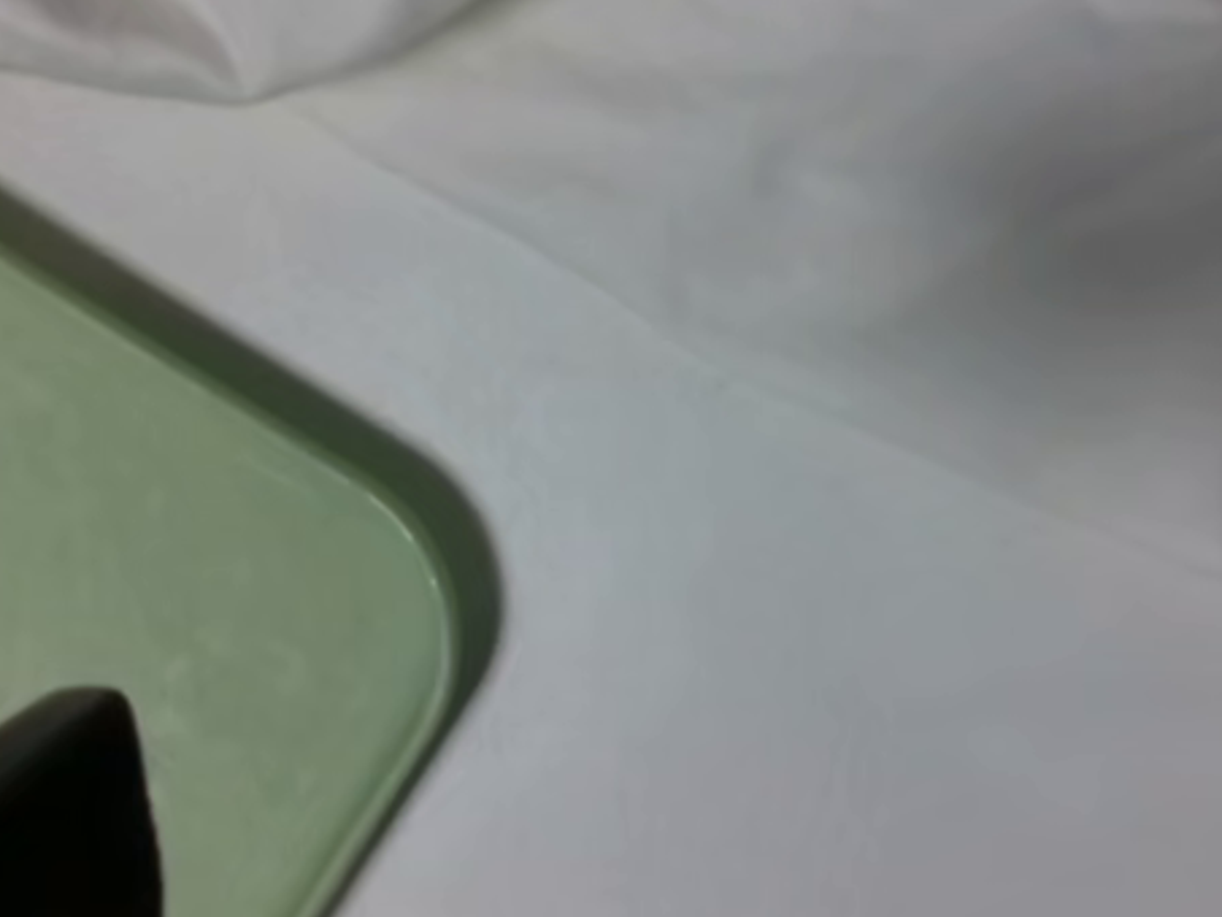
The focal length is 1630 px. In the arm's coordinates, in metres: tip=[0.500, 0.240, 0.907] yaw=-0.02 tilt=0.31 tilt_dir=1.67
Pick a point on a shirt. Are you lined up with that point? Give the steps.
Shirt: pixel (1007, 220)
Where the gripper would land: (803, 462)
Gap right in the picture ≈ 0.036 m
Gap up in the picture ≈ 0.044 m
Picture right, in the arm's axes = (cos(yaw), sin(yaw)) = (cos(-0.02), sin(-0.02)) = (1.000, -0.020)
Picture up, in the arm's axes = (-sin(yaw), cos(yaw)) = (0.020, 1.000)
Move = gap right × picture right + gap up × picture up = 0.036 × (1.000, -0.020) + 0.044 × (0.020, 1.000) = (0.037, 0.043) m
Goal = tip + move = (0.500, 0.240) + (0.037, 0.043) = (0.537, 0.283) m
Distance to move = √(0.037² + 0.043²) = 0.057 m
Lined up (within 0.02 m)? 0.057 ≥ 0.02, so no
